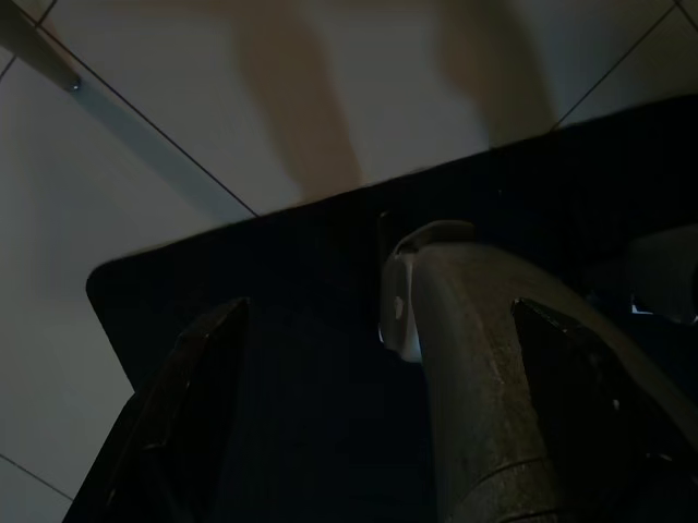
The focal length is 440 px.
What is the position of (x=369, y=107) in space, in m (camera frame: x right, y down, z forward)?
(0.023, -0.201, 0.558)

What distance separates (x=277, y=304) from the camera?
24.08 inches

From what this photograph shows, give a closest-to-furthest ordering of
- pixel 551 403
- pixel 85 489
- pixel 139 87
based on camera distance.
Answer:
pixel 85 489
pixel 551 403
pixel 139 87

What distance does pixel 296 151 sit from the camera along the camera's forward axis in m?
0.56

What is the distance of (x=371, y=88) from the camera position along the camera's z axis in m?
0.55

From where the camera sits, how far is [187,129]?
0.54 m

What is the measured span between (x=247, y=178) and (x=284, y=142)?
0.221 ft

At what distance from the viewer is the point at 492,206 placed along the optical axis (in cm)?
60.7

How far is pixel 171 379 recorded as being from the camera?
75 millimetres

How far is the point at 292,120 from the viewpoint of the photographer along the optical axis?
0.55 meters

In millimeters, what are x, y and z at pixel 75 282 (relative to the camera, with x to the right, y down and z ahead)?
(-367, 25, 573)

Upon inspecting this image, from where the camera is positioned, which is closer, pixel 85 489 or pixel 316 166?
pixel 85 489

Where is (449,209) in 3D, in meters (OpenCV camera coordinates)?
(0.137, -0.075, 0.603)

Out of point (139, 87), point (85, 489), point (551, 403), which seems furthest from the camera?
point (139, 87)

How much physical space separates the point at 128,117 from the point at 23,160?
146 millimetres

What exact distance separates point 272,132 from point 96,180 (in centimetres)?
23.2

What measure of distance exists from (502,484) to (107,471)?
94 mm

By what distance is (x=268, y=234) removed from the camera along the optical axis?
0.59 meters

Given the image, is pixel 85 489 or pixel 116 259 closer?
pixel 85 489

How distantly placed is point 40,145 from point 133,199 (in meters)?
0.13

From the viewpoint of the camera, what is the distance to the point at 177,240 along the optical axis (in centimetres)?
57.9

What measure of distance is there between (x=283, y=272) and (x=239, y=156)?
0.17m
